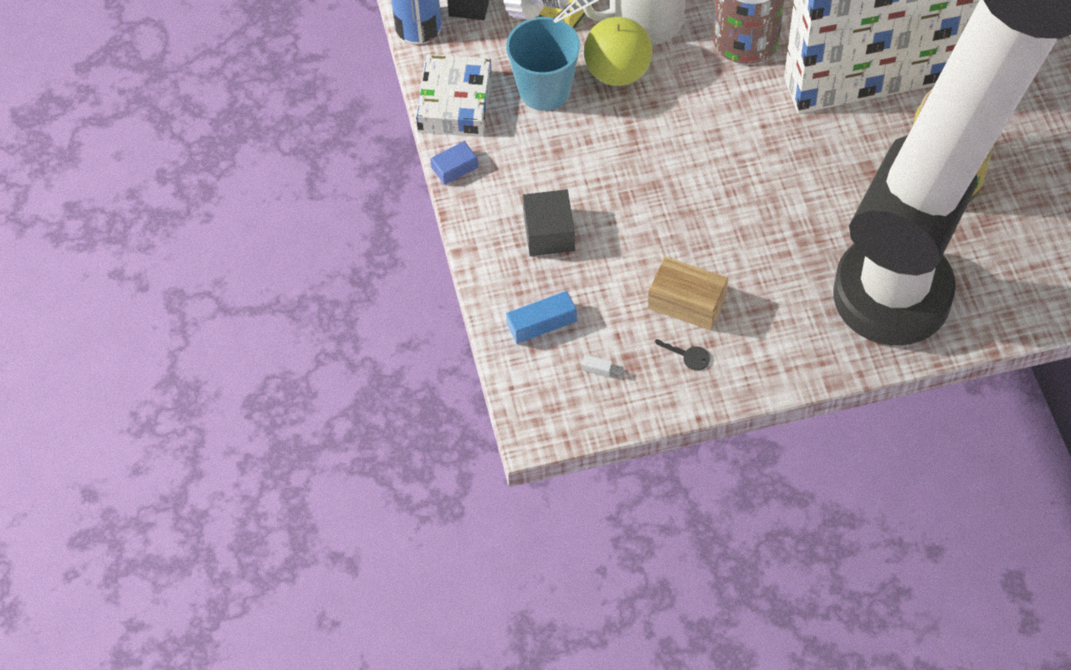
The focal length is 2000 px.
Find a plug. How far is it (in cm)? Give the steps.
Location: (601, 366)
Edges: (582, 362), (622, 372)
Size in the image = √((622 - 582)² + (372 - 362)²) = 41 px
Real size ≈ 4.1 cm
Depth = focal length · real size / size in the image = 2000 · 4.1 / 41 = 200.0 cm
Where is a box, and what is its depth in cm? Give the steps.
Location: (453, 95)
Edges: (420, 93), (487, 97)
Size in the image = √((487 - 420)² + (97 - 93)²) = 67 px
Real size ≈ 7.4 cm
Depth = focal length · real size / size in the image = 2000 · 7.4 / 67 = 220.9 cm
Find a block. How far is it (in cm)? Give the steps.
Location: (453, 162)
Edges: (435, 172), (473, 153)
Size in the image = √((473 - 435)² + (172 - 153)²) = 42 px
Real size ≈ 4.5 cm
Depth = focal length · real size / size in the image = 2000 · 4.5 / 42 = 214.3 cm
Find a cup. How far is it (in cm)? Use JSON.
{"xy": [543, 61], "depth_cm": 219.8}
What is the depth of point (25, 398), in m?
2.953
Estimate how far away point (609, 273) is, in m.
2.072
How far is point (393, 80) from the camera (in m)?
3.248
